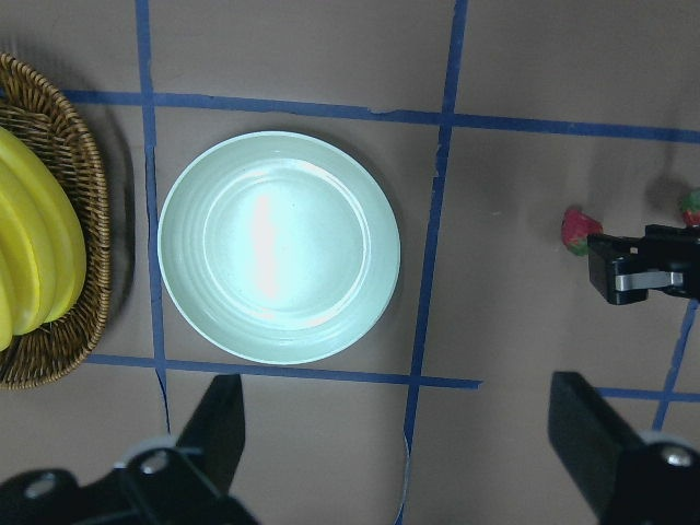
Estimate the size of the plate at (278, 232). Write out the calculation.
Actual span ≈ 19.6 cm
Edges: (159, 247), (399, 247)
Span in the image = 399 − 159 = 240 px
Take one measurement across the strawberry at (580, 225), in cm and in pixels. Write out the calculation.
Actual span ≈ 3.0 cm
Edges: (567, 246), (588, 215)
Span in the image = √((588 − 567)² + (246 − 215)²) = 37 px
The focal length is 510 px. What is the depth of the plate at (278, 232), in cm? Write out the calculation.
Distance = focal length × actual span / span in the image = 510 × 19.6 / 240 = 41.6 cm
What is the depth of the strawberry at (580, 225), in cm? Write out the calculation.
Distance = focal length × actual span / span in the image = 510 × 3.0 / 37 = 41.4 cm
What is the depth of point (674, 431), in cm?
49.3
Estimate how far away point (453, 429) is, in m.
0.494
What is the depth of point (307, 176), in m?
0.411
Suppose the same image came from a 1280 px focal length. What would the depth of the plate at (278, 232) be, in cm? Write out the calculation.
Distance = focal length × actual span / span in the image = 1280 × 19.6 / 240 = 104.5 cm
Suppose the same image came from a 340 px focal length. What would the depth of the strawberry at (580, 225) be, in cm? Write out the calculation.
Distance = focal length × actual span / span in the image = 340 × 3.0 / 37 = 27.6 cm
